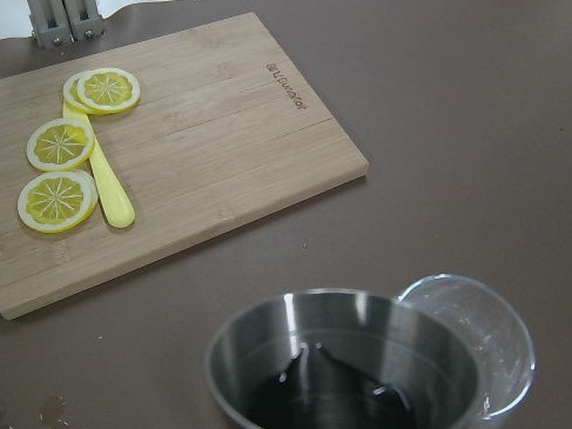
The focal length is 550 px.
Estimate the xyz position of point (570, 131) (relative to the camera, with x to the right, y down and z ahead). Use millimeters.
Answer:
(301, -88, 580)

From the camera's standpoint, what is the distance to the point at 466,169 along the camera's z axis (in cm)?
53.6

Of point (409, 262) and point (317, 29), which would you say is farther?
point (317, 29)

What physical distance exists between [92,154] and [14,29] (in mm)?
383

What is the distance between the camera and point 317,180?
49.2 cm

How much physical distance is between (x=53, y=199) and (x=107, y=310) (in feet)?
0.338

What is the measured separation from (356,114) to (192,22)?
21.7 centimetres

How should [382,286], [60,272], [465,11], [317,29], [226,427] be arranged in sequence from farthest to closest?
[465,11]
[317,29]
[382,286]
[60,272]
[226,427]

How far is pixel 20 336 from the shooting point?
0.405 m

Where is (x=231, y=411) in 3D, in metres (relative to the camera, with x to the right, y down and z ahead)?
(-0.023, 0.083, 0.229)

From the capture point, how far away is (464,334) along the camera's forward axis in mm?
251

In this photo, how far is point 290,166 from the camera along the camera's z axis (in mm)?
498

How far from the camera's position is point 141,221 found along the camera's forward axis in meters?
0.450

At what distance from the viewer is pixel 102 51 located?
571mm

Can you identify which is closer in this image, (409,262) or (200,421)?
(200,421)

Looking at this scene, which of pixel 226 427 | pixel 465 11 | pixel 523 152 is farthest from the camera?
pixel 465 11

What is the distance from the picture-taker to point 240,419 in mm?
224

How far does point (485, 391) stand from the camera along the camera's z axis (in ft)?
0.777

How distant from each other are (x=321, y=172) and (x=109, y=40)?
278mm

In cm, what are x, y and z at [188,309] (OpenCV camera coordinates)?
(-7.7, 7.5, 42.9)

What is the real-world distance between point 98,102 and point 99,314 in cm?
19.9

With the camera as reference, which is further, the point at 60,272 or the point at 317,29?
the point at 317,29

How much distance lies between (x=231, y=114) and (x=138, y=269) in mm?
176
